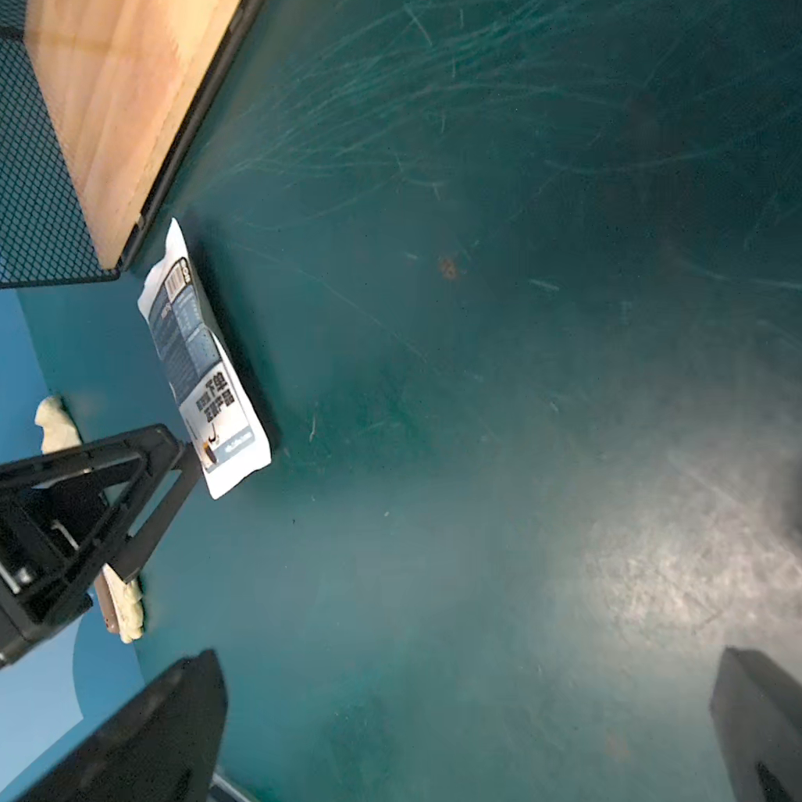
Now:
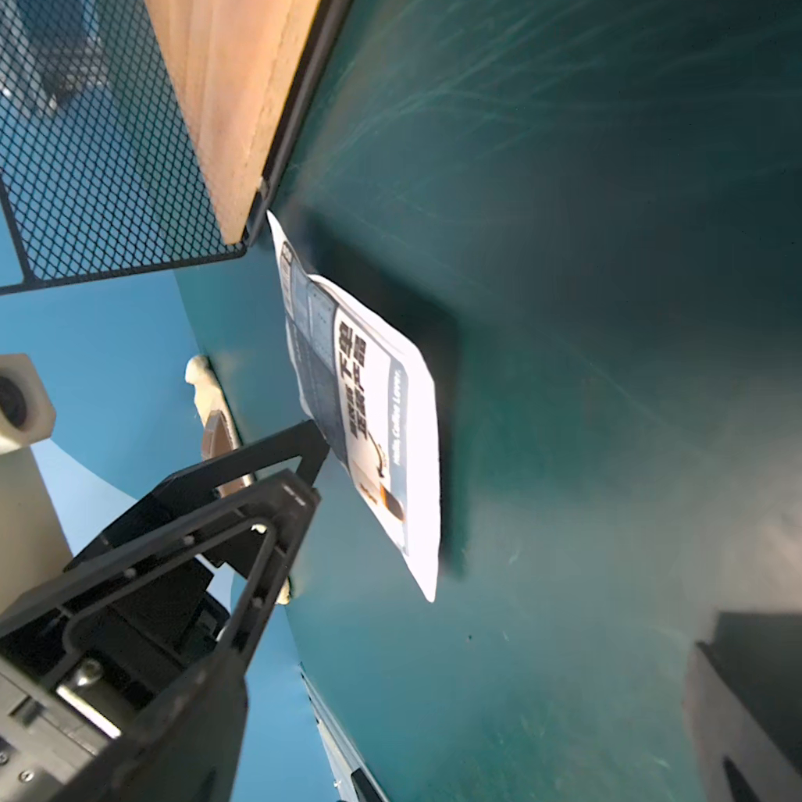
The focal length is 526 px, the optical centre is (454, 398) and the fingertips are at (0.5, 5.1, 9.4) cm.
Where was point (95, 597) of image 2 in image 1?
[10, 477]
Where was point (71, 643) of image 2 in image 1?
out of view
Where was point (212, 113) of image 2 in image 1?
[100, 170]
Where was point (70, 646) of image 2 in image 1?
out of view
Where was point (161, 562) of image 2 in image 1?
[63, 466]
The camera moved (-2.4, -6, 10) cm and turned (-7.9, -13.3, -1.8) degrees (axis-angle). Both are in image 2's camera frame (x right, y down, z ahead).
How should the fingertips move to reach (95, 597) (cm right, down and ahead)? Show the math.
Same point in image 1: (10, 477)
Lens distortion: small
Corrected for the turn = (10, 477) rotated by (7.9, 13.3, 1.8) degrees = (189, 387)
Disparity in y = 387 − 597 = -210 px
Pixels from centre = 387 − 398 = -11 px
Depth = (focal length × move down − pixels from centre × move ahead) ÷ disparity = (526 × (-6) − (-11) × 10) ÷ (-210) = (-3156 − (-110)) ÷ (-210) = -3046 ÷ (-210) = 14.5 cm
Right of the camera ≈ -9.9 cm
Down from the camera ≈ 5.2 cm
Offset = (right, down, depth) − fingertips = (-9.9, 5.2, 14.5) − (0.5, 5.1, 9.4) = (-10.4, 0.1, 5.1) cm
Between the fingers? no
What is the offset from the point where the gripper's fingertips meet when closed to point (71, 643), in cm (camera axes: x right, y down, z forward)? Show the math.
Same point in image 1: out of view, so can't triangulate
Depth ≈ 13.2 cm
Right of the camera ≈ -9.7 cm
Down from the camera ≈ 5.8 cm
Offset = (right, down, depth) − fingertips = (-9.7, 5.8, 13.2) − (0.5, 5.1, 9.4) = (-10.2, 0.7, 3.8) cm
Between the fingers? no
